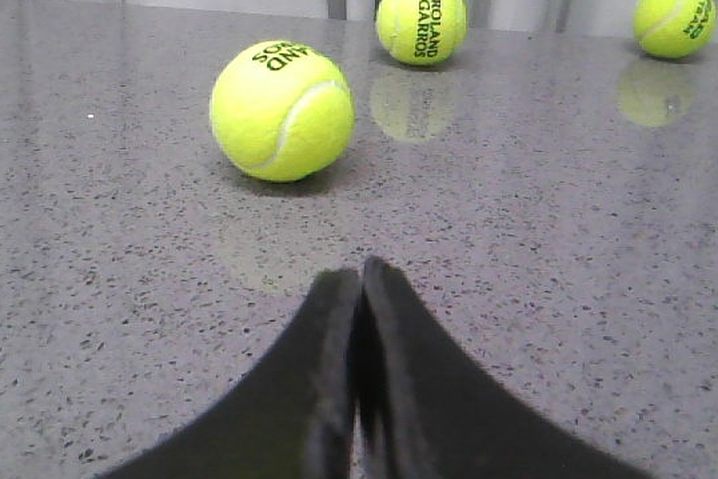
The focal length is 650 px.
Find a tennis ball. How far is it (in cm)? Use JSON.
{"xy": [282, 108], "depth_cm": 28.6}
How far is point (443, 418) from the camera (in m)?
0.070
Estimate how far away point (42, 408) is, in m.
0.192
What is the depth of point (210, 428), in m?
0.068
